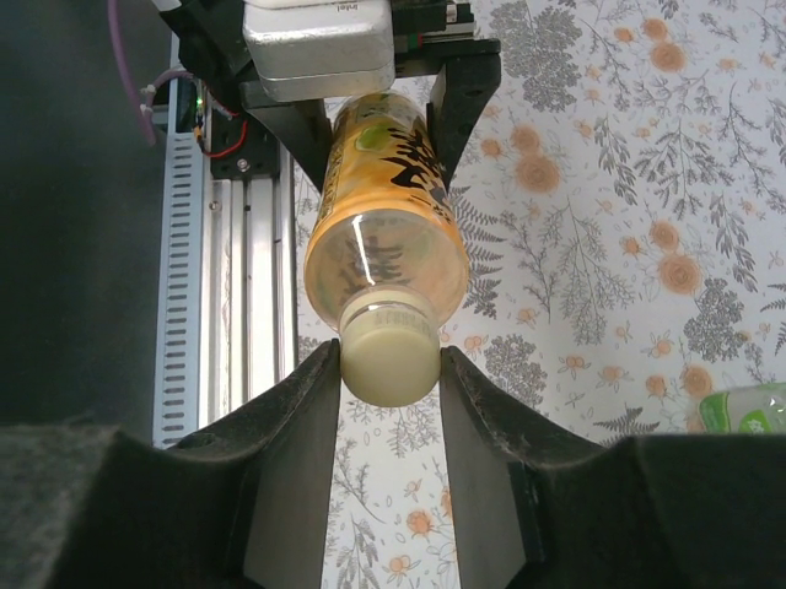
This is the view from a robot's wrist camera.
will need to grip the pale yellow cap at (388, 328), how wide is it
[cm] ~2.8 centimeters
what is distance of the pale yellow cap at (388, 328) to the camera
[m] ~0.135 meters
